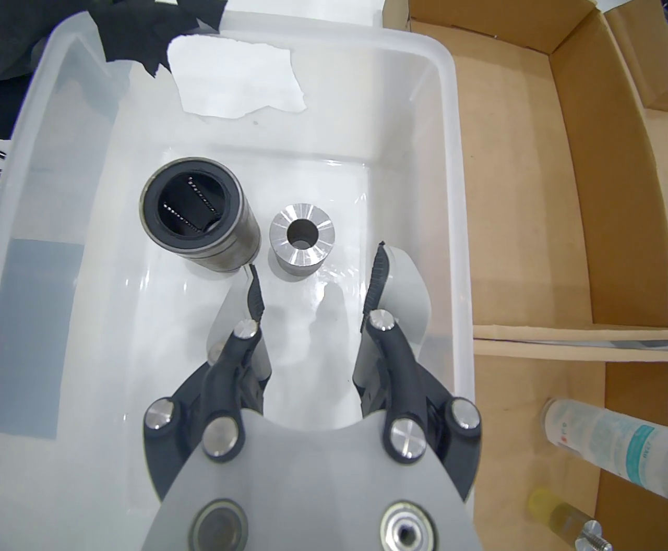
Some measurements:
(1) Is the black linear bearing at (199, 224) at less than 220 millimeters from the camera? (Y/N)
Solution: Y
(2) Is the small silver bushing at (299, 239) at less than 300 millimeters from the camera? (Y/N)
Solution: Y
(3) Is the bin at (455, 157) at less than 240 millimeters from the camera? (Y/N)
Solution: Y
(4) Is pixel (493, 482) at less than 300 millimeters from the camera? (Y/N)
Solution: Y
